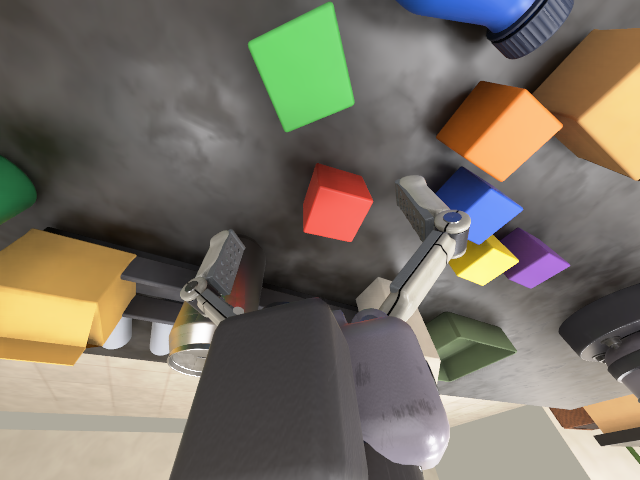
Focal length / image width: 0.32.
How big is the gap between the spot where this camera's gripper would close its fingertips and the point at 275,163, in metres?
0.088

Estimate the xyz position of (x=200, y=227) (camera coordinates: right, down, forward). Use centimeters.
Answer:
(-12.1, -1.3, 22.9)

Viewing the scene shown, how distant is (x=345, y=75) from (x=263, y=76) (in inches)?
1.68

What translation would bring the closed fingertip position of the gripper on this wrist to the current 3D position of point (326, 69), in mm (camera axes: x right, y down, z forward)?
(7, -74, -12)

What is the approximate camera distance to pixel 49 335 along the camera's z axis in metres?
0.180

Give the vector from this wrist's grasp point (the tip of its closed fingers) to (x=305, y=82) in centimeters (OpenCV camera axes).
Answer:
(-0.4, -6.9, -0.9)

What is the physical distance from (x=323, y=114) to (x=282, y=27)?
0.136ft

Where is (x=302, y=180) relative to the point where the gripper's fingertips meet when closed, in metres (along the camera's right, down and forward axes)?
(-0.012, -0.039, 0.074)

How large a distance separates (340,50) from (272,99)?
0.137ft

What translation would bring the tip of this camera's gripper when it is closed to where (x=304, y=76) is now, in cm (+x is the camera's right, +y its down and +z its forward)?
(-0.4, -7.1, -1.0)

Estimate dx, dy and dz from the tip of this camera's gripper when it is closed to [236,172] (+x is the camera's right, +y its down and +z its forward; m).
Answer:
(-0.068, -0.044, 0.066)

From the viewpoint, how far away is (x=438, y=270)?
0.079m

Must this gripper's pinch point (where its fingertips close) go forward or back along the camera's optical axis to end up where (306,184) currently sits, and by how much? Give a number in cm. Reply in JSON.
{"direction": "forward", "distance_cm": 7.7}

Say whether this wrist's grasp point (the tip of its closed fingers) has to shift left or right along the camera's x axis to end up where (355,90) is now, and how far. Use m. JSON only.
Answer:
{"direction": "right", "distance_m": 0.029}

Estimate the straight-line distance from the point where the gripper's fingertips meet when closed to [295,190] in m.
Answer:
0.089

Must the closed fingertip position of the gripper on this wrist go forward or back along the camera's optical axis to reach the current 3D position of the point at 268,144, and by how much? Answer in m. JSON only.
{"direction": "forward", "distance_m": 0.053}

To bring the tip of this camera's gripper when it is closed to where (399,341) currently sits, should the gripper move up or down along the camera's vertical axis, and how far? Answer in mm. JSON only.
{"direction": "down", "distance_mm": 37}

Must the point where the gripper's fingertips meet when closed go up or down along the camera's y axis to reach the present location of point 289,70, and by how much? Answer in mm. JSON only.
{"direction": "up", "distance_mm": 73}

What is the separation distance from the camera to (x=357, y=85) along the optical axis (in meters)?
0.159

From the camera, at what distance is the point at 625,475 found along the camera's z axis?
2.953 m
